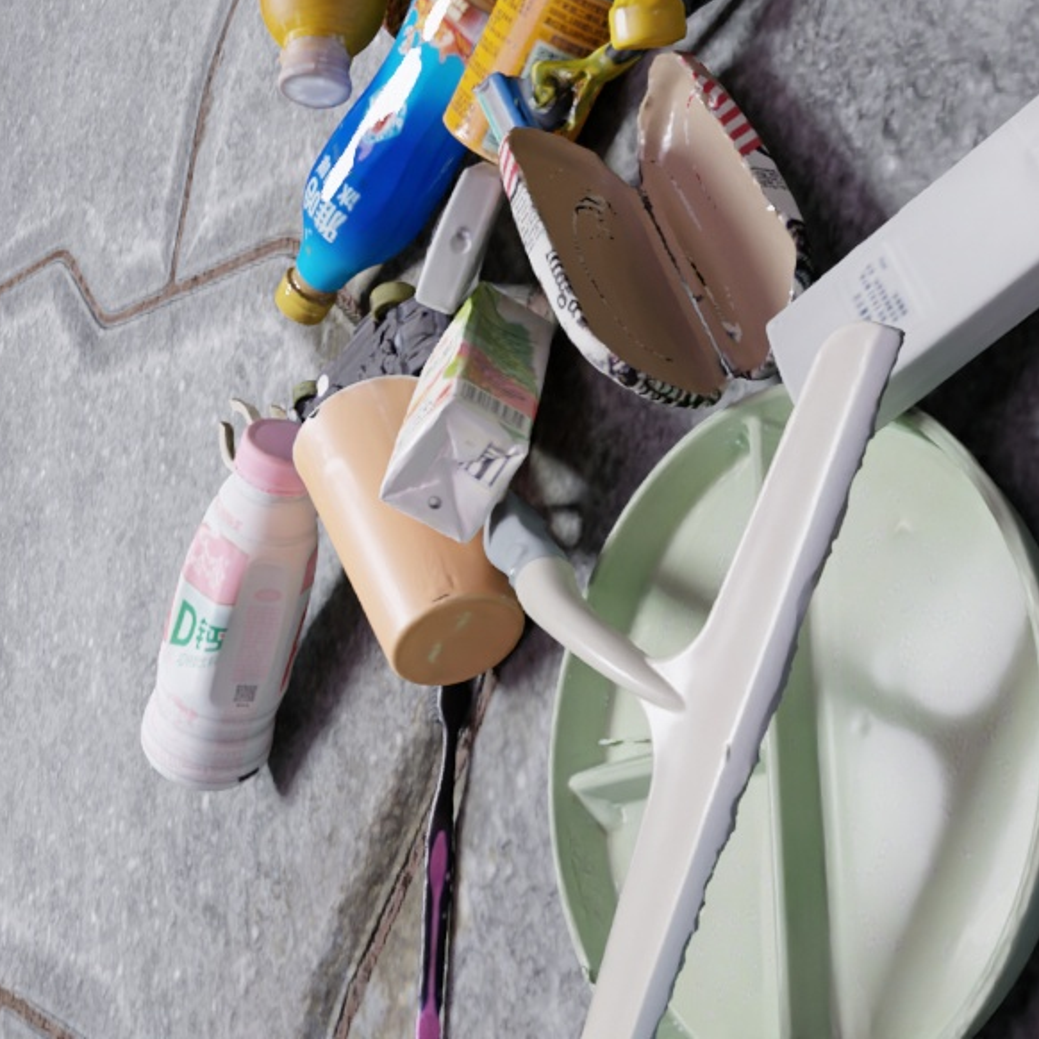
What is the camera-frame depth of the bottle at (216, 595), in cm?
80.6
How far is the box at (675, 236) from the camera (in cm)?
59.7
